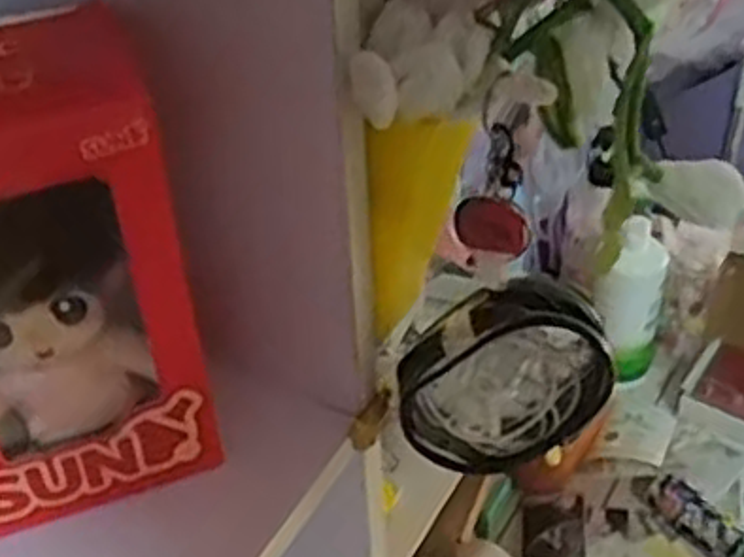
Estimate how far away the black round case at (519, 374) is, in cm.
47.7
